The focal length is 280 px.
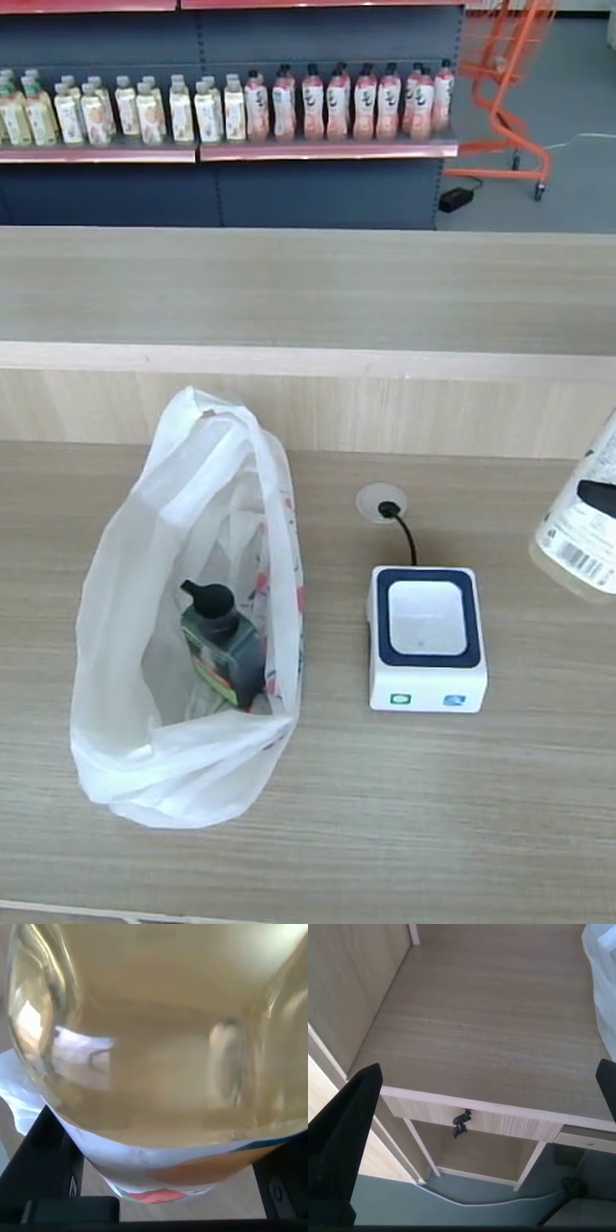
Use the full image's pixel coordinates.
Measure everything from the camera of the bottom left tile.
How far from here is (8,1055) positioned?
447 millimetres

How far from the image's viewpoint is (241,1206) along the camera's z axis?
0.29 metres

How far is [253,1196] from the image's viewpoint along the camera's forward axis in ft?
0.97

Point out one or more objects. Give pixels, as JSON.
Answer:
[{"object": "bottle", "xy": [196, 1044]}]

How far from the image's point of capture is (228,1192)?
30.3 centimetres

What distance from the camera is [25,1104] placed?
39.9cm

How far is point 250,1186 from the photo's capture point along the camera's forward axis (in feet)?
1.00
